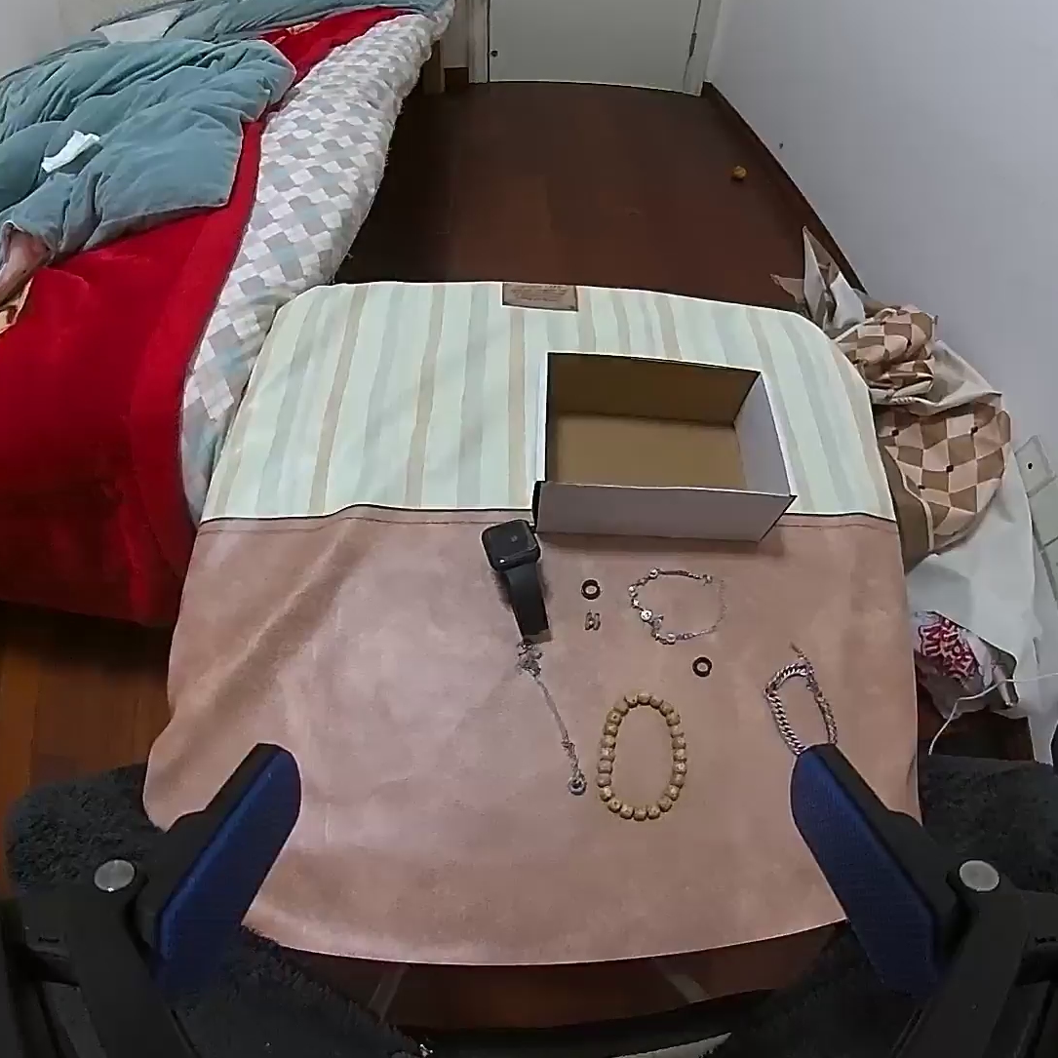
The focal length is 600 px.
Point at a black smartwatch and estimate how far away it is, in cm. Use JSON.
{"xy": [513, 547], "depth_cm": 39.2}
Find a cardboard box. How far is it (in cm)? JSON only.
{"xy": [647, 446], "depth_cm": 48.9}
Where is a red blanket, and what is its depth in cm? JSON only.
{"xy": [79, 375], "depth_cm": 42.8}
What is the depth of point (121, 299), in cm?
47.5
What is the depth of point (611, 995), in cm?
69.2
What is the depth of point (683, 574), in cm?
44.3
